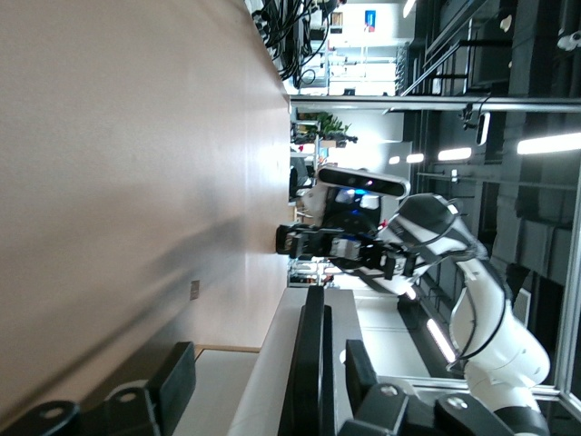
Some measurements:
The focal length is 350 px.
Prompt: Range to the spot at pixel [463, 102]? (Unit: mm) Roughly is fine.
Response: about 1308 mm

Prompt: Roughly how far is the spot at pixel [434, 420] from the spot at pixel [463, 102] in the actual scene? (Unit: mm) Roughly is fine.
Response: about 1436 mm

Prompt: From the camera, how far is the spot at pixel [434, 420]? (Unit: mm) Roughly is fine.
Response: about 103 mm

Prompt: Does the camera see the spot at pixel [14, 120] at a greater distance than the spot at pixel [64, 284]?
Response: no

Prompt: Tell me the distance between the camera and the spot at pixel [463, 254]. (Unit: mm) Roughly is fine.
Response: about 544 mm

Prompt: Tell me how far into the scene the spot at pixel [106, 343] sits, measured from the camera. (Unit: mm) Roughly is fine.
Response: about 262 mm

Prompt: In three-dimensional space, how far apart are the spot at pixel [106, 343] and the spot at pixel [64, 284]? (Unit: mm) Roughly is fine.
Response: about 69 mm

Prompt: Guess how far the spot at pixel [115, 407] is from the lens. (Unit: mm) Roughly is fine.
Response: about 106 mm

